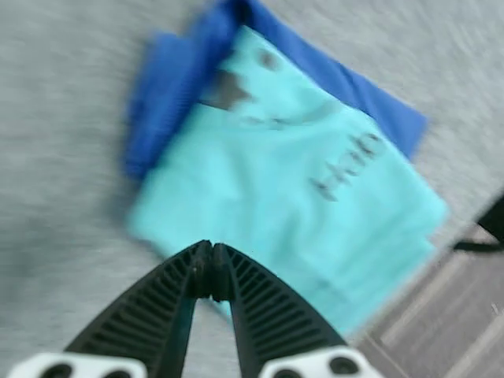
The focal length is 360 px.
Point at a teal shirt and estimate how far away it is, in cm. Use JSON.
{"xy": [279, 172], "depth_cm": 22.1}
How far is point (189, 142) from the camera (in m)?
0.220
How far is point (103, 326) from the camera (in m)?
0.086
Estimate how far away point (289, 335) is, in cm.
8.7
